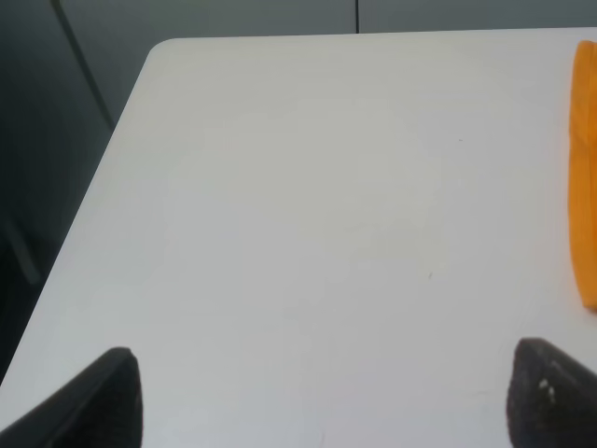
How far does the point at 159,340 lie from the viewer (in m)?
0.411

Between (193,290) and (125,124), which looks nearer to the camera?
(193,290)

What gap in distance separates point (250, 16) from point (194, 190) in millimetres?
382

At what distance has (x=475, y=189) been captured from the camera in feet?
1.604

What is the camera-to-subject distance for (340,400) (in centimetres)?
37.2

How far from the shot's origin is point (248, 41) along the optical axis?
66.9 cm

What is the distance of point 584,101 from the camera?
54.0 centimetres

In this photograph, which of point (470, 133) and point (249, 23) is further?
point (249, 23)

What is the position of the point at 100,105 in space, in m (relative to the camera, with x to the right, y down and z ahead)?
(-0.318, -0.189, 0.923)

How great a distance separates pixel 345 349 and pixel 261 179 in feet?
0.611

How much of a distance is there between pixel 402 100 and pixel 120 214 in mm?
296

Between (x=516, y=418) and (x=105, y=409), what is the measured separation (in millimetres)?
75

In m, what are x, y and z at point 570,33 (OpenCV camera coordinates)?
(0.300, -0.208, 0.630)

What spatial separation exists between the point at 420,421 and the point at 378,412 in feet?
0.087

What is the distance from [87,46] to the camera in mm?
838

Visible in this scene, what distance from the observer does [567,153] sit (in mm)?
511

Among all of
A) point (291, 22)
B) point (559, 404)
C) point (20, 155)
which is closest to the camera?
point (559, 404)

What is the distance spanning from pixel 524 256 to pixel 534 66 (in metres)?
0.256

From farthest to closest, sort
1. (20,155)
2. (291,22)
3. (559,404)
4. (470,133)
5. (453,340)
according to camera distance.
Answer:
(20,155), (291,22), (470,133), (453,340), (559,404)

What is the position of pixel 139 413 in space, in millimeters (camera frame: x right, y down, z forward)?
(-30, 37, 110)

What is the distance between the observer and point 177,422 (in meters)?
0.370

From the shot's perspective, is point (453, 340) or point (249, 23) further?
point (249, 23)

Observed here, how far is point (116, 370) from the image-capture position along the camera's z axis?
0.326 feet
